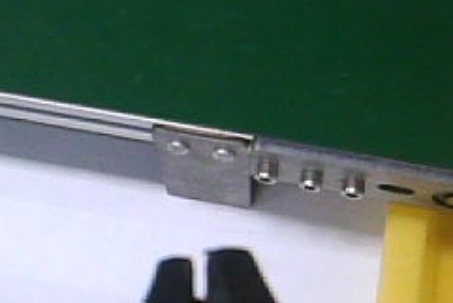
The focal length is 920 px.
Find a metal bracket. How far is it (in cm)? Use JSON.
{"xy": [205, 162], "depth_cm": 32.1}
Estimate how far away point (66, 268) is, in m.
0.358
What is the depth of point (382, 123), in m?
0.301
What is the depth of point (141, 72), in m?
0.311
